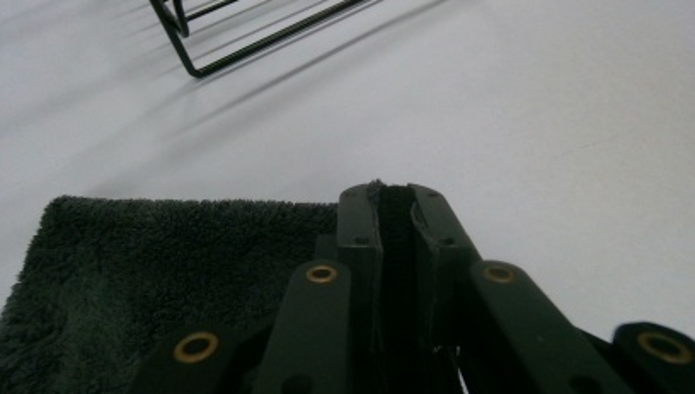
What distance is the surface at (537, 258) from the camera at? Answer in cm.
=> About 15 cm
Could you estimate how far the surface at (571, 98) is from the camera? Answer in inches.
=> About 8 in
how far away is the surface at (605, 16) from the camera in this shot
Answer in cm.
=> About 22 cm
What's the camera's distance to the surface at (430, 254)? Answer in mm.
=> About 77 mm
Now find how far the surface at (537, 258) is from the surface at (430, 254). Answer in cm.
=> About 10 cm
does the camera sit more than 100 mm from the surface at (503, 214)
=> Yes
